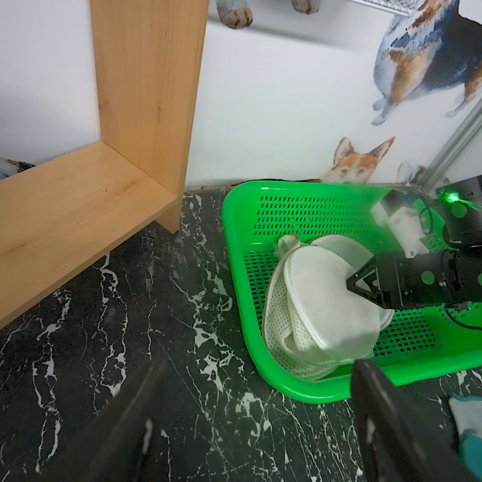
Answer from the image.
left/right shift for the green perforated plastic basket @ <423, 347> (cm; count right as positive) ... 23.6
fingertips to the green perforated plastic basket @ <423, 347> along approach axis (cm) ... 24.3
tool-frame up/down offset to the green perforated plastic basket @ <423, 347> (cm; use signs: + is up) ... -28.5
